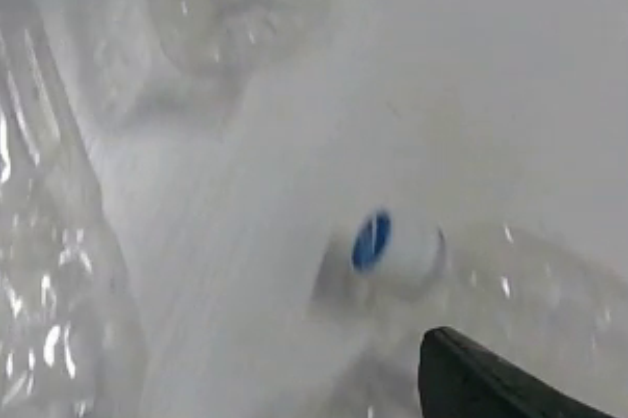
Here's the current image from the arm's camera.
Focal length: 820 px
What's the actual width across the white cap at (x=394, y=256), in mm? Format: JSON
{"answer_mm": 30}

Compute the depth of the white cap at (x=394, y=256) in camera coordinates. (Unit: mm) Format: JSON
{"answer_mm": 305}

